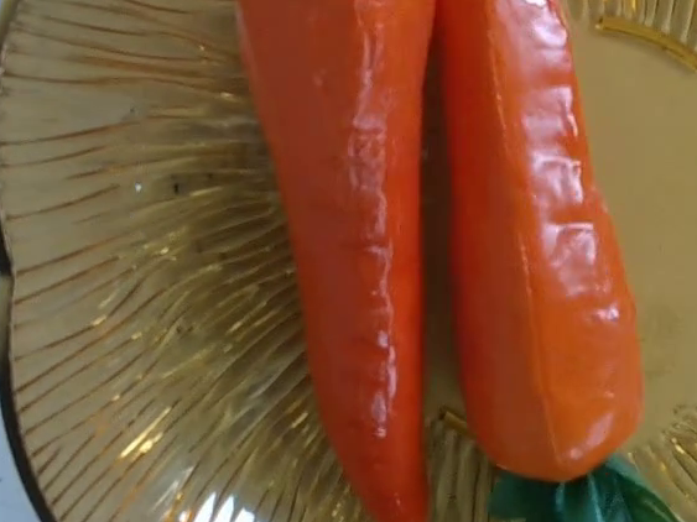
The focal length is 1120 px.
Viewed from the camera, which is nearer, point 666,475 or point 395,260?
point 395,260

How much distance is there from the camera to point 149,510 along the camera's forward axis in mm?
232

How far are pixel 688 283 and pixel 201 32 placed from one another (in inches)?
4.88

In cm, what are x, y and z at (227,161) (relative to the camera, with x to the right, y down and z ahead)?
(-2.6, -2.1, 24.5)

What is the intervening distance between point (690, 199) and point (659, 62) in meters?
0.03

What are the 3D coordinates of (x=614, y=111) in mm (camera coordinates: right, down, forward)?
(60, -34, 252)

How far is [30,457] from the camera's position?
0.714 ft

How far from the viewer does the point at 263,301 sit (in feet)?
0.82

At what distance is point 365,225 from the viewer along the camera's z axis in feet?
0.70

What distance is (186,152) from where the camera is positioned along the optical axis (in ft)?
0.79

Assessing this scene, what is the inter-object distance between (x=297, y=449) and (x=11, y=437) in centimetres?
6.3

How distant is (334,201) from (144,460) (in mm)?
70

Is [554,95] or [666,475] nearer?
[554,95]

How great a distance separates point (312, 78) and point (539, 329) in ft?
0.21

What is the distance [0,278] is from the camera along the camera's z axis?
0.722 ft

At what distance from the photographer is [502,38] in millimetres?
213

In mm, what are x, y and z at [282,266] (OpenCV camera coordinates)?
(-15, 1, 252)

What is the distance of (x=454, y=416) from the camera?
0.838ft

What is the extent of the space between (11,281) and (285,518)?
0.08 m

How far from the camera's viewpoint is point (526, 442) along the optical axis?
0.733 ft

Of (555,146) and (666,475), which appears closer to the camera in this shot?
(555,146)
